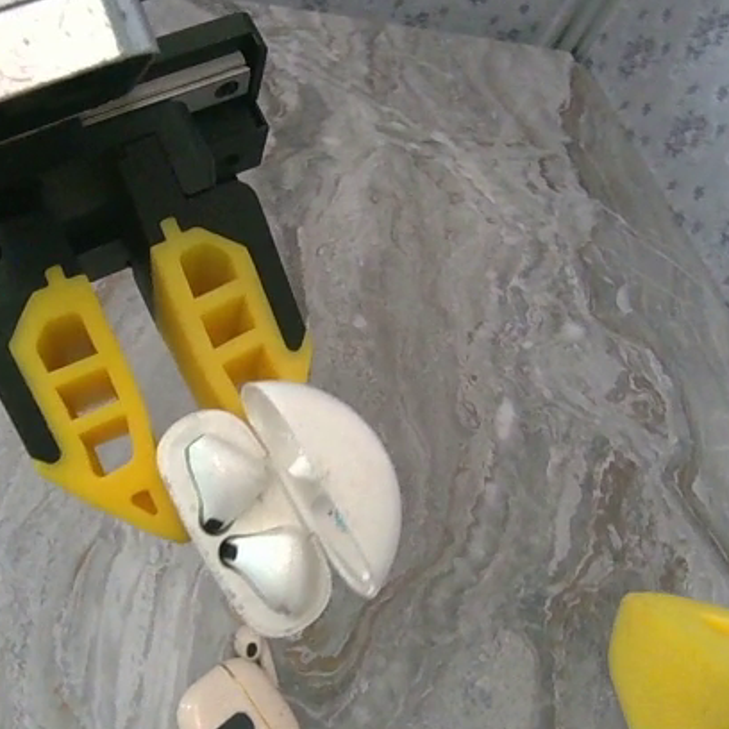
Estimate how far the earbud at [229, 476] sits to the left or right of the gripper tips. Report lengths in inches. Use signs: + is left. +0.5
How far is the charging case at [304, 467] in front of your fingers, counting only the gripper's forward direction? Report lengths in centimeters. 4.2
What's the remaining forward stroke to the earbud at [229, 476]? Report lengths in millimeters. 45
